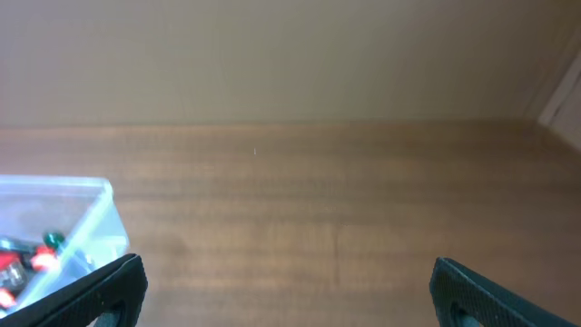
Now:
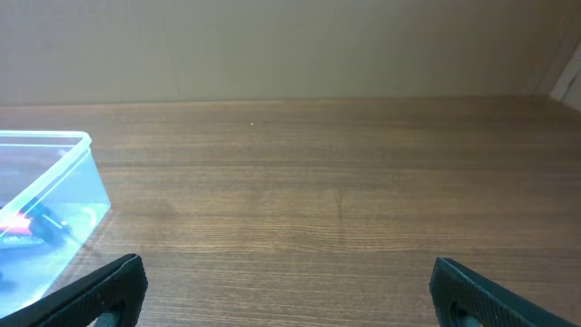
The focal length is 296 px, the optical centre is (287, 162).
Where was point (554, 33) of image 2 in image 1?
[542, 63]
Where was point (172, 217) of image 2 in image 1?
[185, 253]
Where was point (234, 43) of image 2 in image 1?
[238, 72]
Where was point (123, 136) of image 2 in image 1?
[134, 164]
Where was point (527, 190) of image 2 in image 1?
[509, 225]
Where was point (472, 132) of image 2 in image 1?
[462, 161]
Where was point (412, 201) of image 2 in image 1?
[403, 237]
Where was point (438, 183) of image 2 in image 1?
[427, 217]
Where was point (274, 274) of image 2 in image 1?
[277, 312]
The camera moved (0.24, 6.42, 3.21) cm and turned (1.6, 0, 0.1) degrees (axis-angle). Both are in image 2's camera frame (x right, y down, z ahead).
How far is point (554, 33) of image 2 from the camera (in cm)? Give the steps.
In image 1: (542, 63)
Lens distortion: small
Without the rotation = (542, 63) rotated by (-1.6, 0, -0.1) degrees = (540, 72)
Disparity in y = 72 - 33 = 39 px
Pixels from centre = 72 - 162 = -90 px
Depth = (focal length * move down - pixels from centre * move ahead) / disparity = (296 * 6.42 - (-90) * 3.21) / 39 = (1900.32 - (-288.9)) / 39 = 2189.22 / 39 = 56.1 cm
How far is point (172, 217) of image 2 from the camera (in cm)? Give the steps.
In image 1: (185, 253)
Lens distortion: small
Without the rotation = (185, 253) rotated by (-1.6, 0, -0.1) degrees = (184, 262)
Disparity in y = 262 - 217 = 45 px
Pixels from centre = 262 - 162 = 100 px
Depth = (focal length * move down - pixels from centre * move ahead) / disparity = (296 * 6.42 - 100 * 3.21) / 45 = (1900.32 - 321) / 45 = 1579.32 / 45 = 35.1 cm
